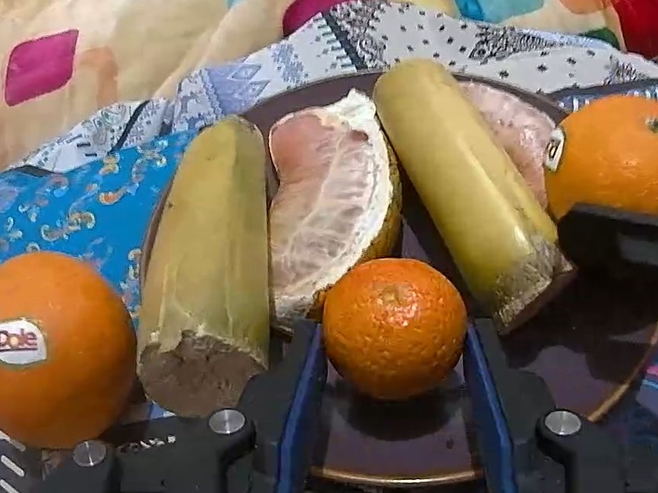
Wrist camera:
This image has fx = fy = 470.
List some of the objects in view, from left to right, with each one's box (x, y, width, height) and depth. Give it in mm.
yellow-green sugarcane piece: [138, 117, 132, 299], 97 mm
peeled pomelo wedge: [268, 90, 133, 235], 160 mm
yellow-green sugarcane piece: [373, 60, 200, 272], 131 mm
peeled pomelo wedge: [459, 81, 96, 127], 184 mm

